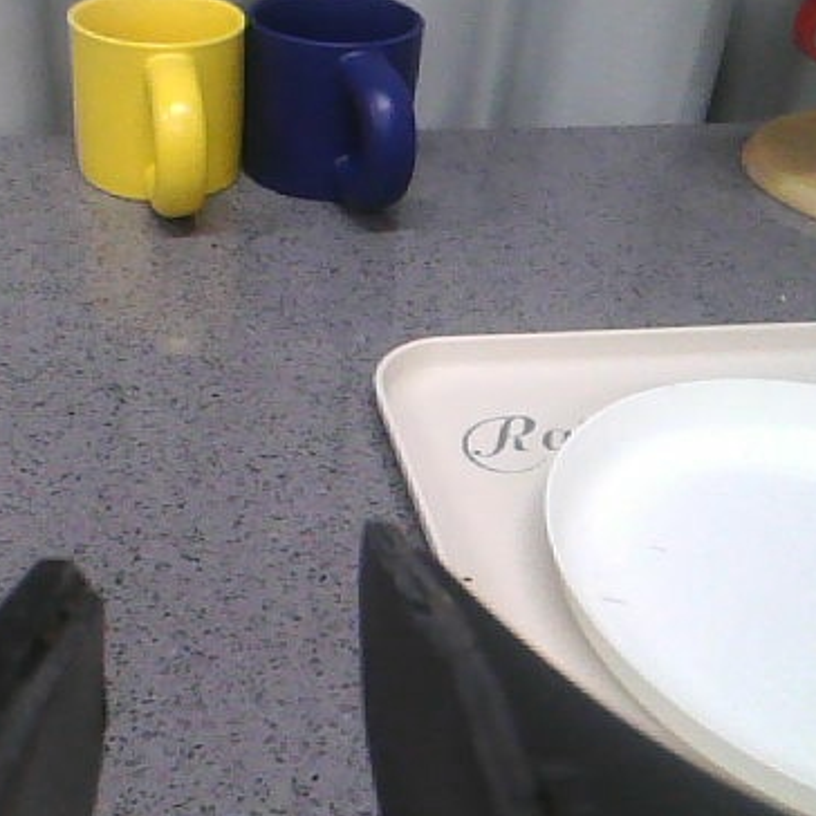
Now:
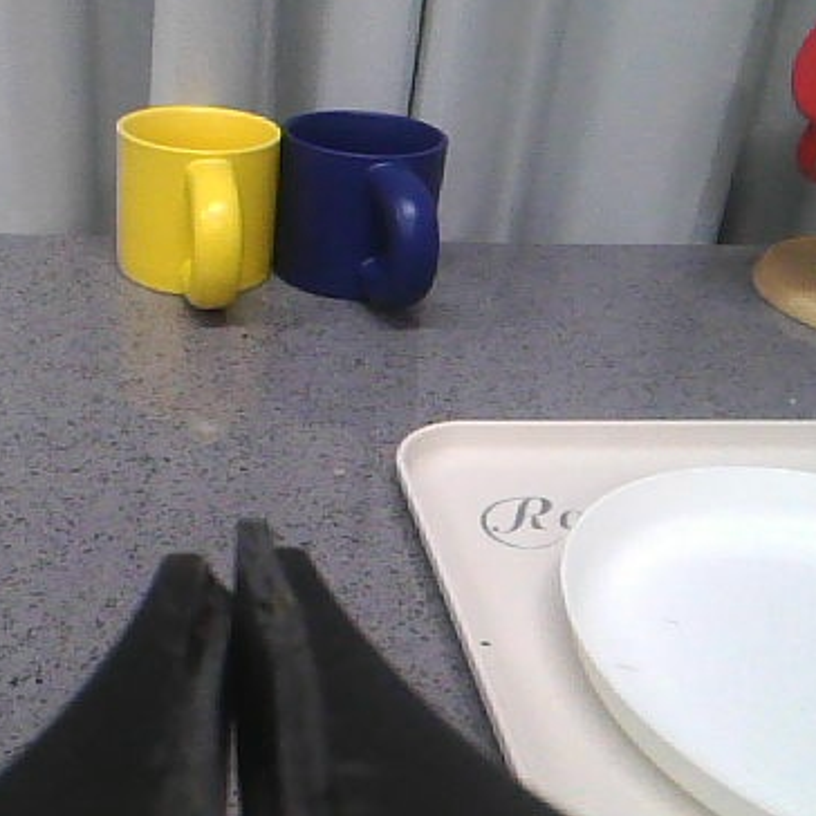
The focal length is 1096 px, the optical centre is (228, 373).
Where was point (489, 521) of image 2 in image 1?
[471, 444]
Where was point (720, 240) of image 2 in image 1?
[710, 119]
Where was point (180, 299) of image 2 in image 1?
[145, 206]
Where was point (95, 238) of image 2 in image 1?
[53, 139]
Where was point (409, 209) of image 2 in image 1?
[384, 103]
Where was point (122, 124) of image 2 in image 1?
[73, 14]
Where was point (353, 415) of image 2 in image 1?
[328, 330]
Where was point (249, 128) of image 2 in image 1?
[211, 16]
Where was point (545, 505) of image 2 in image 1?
[529, 424]
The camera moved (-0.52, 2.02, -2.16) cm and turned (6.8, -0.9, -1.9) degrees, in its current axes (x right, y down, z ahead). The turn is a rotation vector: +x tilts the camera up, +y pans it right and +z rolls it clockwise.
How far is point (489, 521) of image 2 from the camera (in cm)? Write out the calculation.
In image 1: (471, 444)
Lens distortion: small
Without the rotation = (471, 444) rotated by (-6.8, 0.9, 1.9) degrees = (488, 585)
Shift in y = 585 − 521 = 64 px
Pixels from centre = 585 − 373 = 212 px
Depth = (focal length × move down − pixels from centre × move ahead) ÷ shift = (1096 × 2.02 − 212 × (-2.16)) ÷ 64 = (2213.92 − (-457.92)) ÷ 64 = 2671.84 ÷ 64 = 41.7 cm
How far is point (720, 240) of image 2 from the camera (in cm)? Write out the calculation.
In image 1: (710, 119)
Lens distortion: small
Without the rotation = (710, 119) rotated by (-6.8, 0.9, 1.9) degrees = (727, 268)
Shift in y = 268 − 240 = 28 px
Pixels from centre = 268 − 373 = -105 px
Depth = (focal length × move down − pixels from centre × move ahead) ÷ shift = (1096 × 2.02 − (-105) × (-2.16)) ÷ 28 = (2213.92 − 226.8) ÷ 28 = 1987.12 ÷ 28 = 71.0 cm
